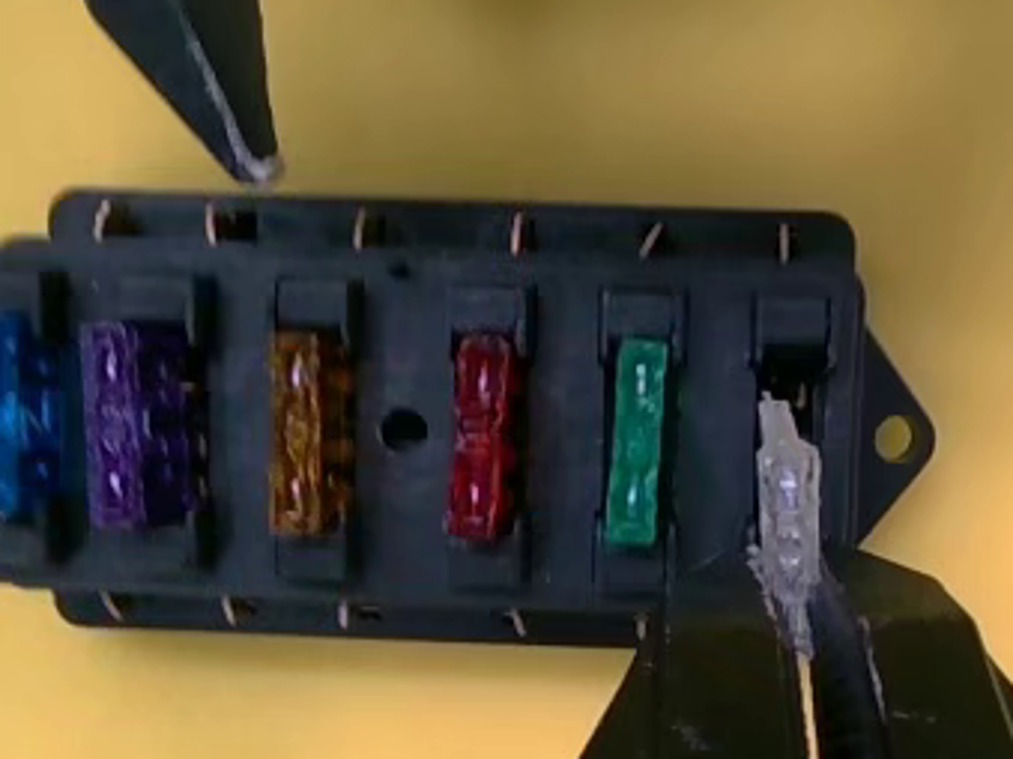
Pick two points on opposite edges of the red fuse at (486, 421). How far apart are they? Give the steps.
Real span: about 2.2 cm
Edges: (479, 543), (491, 337)
Apparent span = sqrt((491 - 479)^2 + (543 - 337)^2) = 206 px
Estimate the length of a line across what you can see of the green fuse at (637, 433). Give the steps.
Real span: about 2.2 cm
Edges: (630, 549), (643, 340)
Apparent span = sqrt((643 - 630)^2 + (549 - 340)^2) = 209 px
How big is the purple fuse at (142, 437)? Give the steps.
Real span: about 2.1 cm
Edges: (138, 325), (147, 528)
Apparent span = sqrt((147 - 138)^2 + (528 - 325)^2) = 203 px
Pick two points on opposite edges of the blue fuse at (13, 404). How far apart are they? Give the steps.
Real span: about 2.2 cm
Edges: (11, 521), (15, 315)
Apparent span = sqrt((15 - 11)^2 + (521 - 315)^2) = 206 px
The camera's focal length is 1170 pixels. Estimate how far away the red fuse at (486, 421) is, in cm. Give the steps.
Distance = focal length * real span / apparent span = 1170 * 2.2 / 206 = 12.5 cm
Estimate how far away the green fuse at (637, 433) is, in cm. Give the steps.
Distance = focal length * real span / apparent span = 1170 * 2.2 / 209 = 12.3 cm
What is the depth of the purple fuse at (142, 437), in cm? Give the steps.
Distance = focal length * real span / apparent span = 1170 * 2.1 / 203 = 12.1 cm
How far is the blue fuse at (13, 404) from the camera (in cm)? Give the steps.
Distance = focal length * real span / apparent span = 1170 * 2.2 / 206 = 12.5 cm
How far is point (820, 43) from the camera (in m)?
0.14
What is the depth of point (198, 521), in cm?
12.5
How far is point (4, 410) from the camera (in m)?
0.12
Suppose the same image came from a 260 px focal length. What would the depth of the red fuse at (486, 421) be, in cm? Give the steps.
Distance = focal length * real span / apparent span = 260 * 2.2 / 206 = 2.8 cm
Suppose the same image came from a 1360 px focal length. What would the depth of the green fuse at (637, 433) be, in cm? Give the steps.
Distance = focal length * real span / apparent span = 1360 * 2.2 / 209 = 14.3 cm
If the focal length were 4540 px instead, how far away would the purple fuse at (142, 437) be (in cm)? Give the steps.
Distance = focal length * real span / apparent span = 4540 * 2.1 / 203 = 47.0 cm
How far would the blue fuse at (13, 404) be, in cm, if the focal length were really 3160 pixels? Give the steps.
Distance = focal length * real span / apparent span = 3160 * 2.2 / 206 = 33.7 cm
